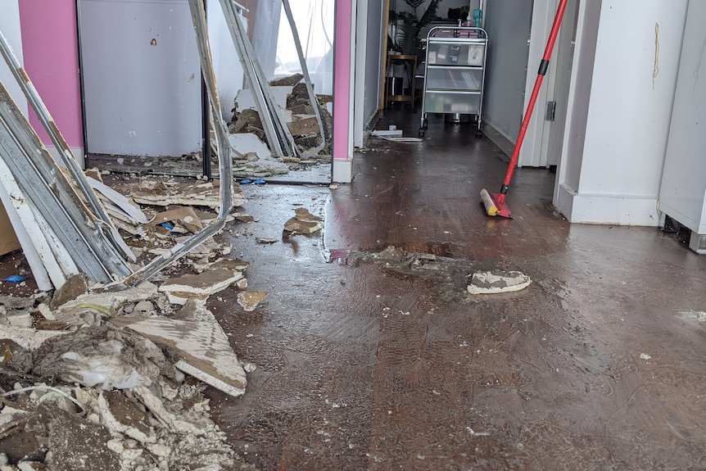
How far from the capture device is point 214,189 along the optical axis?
335 cm

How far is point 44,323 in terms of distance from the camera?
1.64 m

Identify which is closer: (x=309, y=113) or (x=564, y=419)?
(x=564, y=419)

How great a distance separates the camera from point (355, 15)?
147 inches

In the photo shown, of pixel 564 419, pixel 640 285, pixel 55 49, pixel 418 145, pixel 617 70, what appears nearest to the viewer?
pixel 564 419

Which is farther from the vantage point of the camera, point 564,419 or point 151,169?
point 151,169

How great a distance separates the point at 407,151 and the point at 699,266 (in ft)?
10.1

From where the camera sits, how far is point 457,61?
6398 mm

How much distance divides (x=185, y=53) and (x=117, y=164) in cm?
83

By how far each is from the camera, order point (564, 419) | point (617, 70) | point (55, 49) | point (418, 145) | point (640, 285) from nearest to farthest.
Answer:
1. point (564, 419)
2. point (640, 285)
3. point (617, 70)
4. point (55, 49)
5. point (418, 145)

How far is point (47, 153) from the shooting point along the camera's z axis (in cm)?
188

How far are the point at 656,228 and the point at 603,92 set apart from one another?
0.72 metres

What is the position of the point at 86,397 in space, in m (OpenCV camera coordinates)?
(-0.56, 0.34, 1.27)

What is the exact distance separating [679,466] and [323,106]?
2.93 metres

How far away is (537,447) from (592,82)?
2151mm

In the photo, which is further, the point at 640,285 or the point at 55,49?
the point at 55,49

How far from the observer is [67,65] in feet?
12.3

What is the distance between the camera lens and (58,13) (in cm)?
368

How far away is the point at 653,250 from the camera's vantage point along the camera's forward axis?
8.63 feet

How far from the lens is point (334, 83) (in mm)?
3678

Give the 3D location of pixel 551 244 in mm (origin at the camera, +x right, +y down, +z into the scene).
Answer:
(875, 40, 2678)

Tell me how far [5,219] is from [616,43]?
2690 mm

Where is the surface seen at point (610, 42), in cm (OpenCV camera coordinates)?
(120, -90, 282)
